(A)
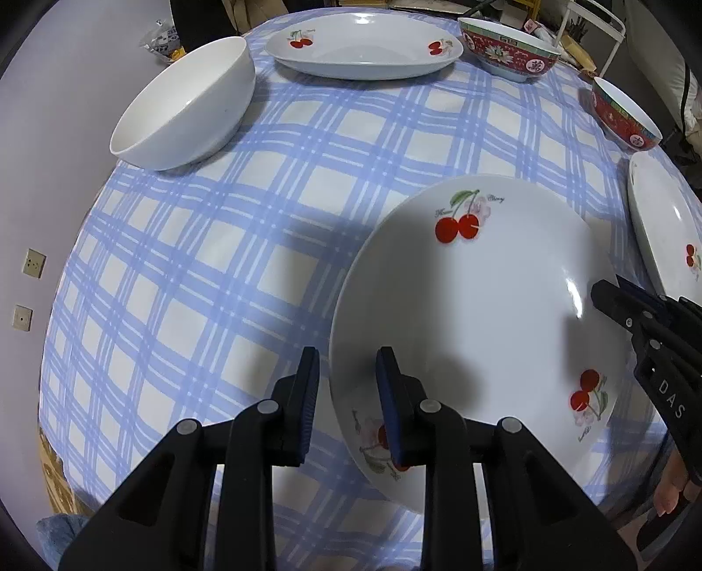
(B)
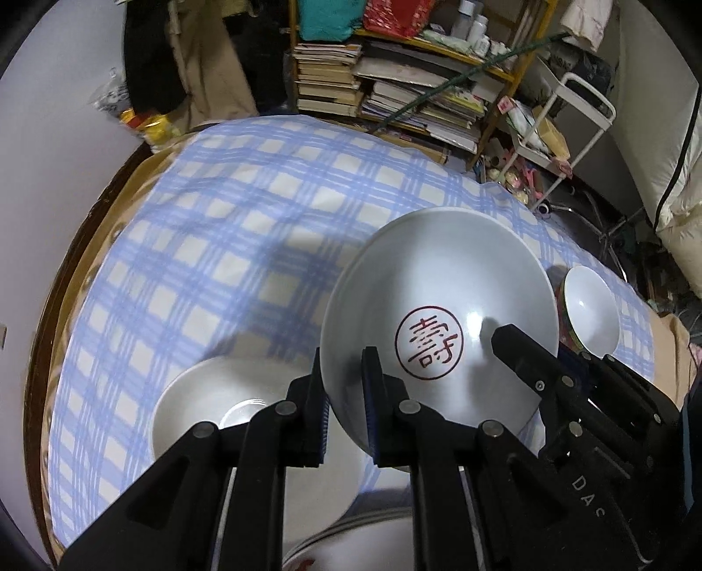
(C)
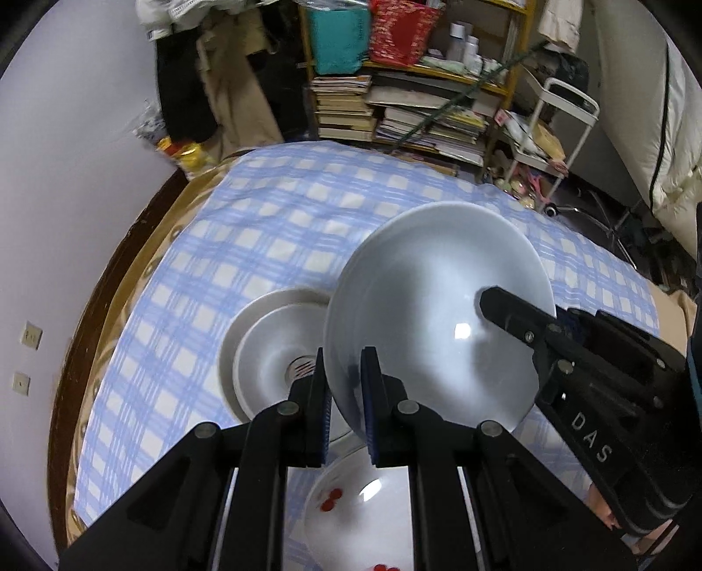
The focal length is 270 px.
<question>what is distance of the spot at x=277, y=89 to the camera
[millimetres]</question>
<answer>about 789 mm</answer>
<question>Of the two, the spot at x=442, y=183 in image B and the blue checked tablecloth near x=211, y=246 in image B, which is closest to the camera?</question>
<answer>the blue checked tablecloth near x=211, y=246 in image B</answer>
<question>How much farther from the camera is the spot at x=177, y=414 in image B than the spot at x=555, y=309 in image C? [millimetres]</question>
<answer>25 mm</answer>
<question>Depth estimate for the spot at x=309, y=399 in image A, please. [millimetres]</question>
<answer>about 88 mm</answer>
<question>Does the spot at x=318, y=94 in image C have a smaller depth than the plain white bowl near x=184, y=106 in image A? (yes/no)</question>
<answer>no</answer>
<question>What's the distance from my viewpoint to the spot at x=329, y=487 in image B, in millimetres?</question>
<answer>about 143 mm</answer>
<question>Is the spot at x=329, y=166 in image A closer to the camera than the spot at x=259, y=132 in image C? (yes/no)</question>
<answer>yes</answer>
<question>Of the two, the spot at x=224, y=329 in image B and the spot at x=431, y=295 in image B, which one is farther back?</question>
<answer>the spot at x=224, y=329 in image B</answer>
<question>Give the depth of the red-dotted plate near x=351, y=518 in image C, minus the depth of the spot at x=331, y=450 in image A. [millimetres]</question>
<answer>66 mm</answer>
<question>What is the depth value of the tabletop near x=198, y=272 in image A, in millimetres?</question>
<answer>about 154 mm</answer>
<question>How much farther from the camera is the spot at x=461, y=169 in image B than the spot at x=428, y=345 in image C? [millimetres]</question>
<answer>735 mm</answer>
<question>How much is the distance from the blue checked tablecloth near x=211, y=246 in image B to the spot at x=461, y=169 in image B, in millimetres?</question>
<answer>about 939 mm</answer>
